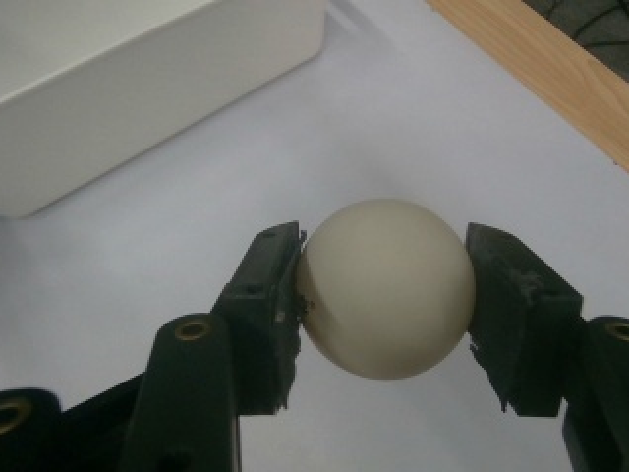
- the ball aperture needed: 3.6 centimetres
